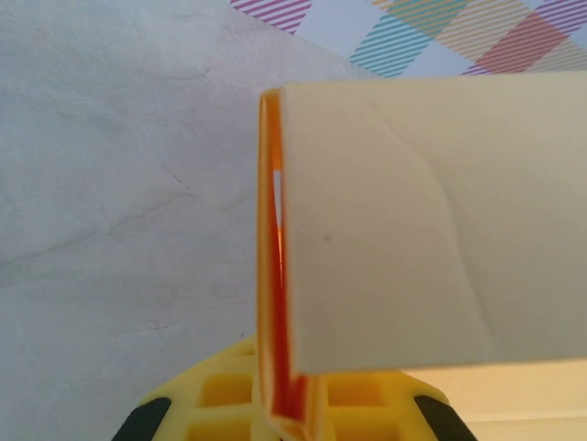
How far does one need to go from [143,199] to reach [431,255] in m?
0.239

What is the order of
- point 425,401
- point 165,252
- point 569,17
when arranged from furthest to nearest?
point 569,17
point 165,252
point 425,401

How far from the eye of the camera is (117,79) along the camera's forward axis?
0.298m

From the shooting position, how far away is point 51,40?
0.283 metres

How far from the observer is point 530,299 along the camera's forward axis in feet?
0.211

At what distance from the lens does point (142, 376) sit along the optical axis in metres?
0.215

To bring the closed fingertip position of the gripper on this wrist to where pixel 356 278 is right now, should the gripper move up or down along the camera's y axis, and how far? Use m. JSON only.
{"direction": "up", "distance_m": 0.025}

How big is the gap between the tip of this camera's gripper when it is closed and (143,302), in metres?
0.171

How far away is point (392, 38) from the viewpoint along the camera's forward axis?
0.476 metres

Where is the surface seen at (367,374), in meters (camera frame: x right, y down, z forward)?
(0.015, 0.029, 0.068)

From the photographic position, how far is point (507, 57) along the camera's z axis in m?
0.524

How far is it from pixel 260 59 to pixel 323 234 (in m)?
0.384

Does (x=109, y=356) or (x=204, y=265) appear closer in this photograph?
(x=109, y=356)

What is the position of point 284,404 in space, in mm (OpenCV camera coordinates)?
(-1, 31, 60)

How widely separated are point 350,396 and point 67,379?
0.631ft

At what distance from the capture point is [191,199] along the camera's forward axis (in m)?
0.284

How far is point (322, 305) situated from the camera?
0.064 metres

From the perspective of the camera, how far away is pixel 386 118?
82 millimetres

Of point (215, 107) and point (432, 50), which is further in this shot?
point (432, 50)

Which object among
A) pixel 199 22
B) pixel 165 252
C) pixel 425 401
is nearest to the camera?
pixel 425 401

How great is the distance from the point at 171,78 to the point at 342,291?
32.1cm

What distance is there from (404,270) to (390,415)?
24mm

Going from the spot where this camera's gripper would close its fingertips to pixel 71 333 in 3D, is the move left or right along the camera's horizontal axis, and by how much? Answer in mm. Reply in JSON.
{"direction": "left", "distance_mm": 126}

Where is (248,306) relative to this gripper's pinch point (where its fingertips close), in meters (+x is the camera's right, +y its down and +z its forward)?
(-0.031, 0.028, 0.176)

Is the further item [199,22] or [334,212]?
[199,22]

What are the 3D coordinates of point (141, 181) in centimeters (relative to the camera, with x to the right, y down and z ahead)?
(-11.0, -3.0, 27.0)
